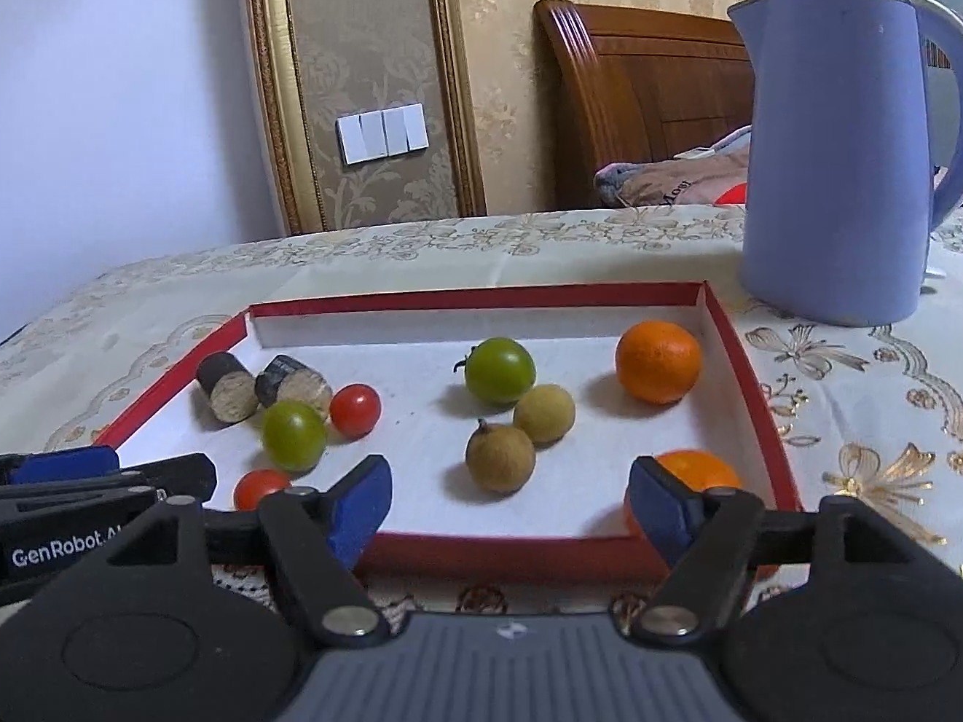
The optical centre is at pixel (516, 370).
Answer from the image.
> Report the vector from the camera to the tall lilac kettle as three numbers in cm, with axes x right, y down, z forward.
21.8, -8.2, 29.5
